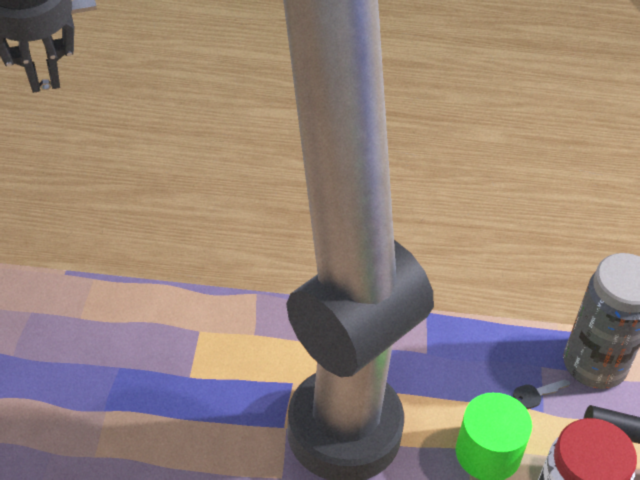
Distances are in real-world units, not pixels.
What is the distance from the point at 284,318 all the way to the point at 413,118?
115.7cm

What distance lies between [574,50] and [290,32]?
173.4 cm

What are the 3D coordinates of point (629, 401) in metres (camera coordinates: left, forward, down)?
(-0.277, 1.053, 0.145)

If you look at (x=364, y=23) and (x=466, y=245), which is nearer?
(x=364, y=23)

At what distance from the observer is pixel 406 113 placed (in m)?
2.199

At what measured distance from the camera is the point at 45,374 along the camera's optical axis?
1039 millimetres

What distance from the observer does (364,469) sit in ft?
3.177

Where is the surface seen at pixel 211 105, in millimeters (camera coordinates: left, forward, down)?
(202, 2186, -250)

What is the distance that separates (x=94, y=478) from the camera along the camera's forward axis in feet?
3.199

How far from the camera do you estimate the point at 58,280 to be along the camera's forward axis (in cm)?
110.9

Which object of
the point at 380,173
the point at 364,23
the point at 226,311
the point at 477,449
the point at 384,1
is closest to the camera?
the point at 364,23

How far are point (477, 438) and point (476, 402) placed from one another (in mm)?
35

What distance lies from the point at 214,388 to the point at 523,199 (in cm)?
114.4

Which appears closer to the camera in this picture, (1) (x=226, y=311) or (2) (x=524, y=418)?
(2) (x=524, y=418)

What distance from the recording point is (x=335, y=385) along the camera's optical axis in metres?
0.914

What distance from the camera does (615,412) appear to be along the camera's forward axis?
0.960m

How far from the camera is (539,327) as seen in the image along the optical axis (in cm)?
110.2
